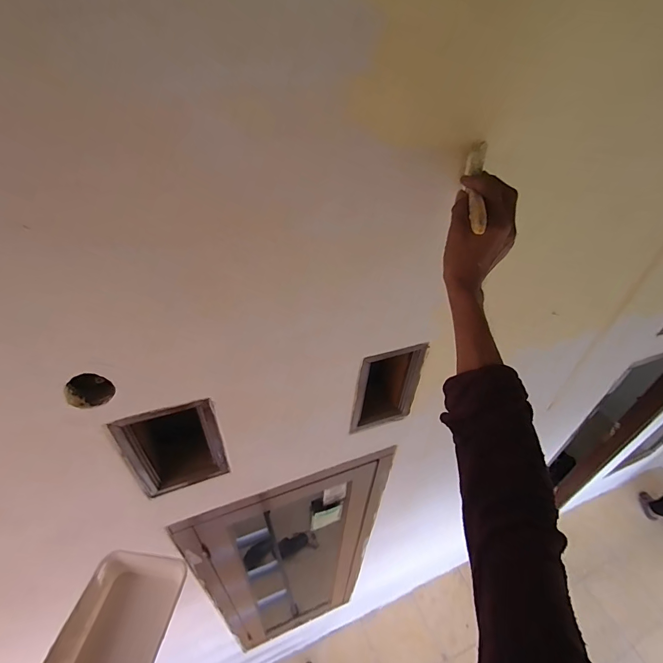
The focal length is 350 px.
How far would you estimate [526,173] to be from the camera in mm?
988

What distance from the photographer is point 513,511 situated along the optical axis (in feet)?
1.012

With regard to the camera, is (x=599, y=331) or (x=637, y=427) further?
(x=637, y=427)

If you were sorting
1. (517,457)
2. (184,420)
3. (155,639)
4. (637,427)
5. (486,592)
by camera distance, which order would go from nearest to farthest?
(486,592)
(517,457)
(155,639)
(184,420)
(637,427)

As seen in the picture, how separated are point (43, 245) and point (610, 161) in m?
1.173

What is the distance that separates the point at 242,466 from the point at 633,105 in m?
1.201

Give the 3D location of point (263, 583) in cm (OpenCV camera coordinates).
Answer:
(-41.5, 154.6, 214.3)

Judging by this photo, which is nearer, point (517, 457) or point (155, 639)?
point (517, 457)

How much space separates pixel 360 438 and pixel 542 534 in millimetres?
580

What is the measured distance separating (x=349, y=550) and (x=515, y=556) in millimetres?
1342

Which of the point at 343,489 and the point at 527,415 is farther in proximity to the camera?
the point at 343,489

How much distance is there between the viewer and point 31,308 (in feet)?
1.930

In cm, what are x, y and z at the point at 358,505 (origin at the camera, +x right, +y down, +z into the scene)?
(9.2, 60.6, 121.4)

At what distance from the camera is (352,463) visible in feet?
3.065

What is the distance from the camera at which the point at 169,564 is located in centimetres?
45.9

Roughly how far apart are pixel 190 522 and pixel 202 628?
1737 millimetres

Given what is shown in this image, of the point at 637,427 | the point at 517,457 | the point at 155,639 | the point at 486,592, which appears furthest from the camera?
the point at 637,427

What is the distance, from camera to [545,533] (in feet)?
0.968

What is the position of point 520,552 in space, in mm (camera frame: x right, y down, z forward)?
(153, 179, 283)

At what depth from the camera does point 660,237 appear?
794 mm

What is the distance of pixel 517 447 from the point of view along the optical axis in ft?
1.099

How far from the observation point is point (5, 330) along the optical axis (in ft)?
1.882

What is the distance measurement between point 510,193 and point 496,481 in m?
0.316
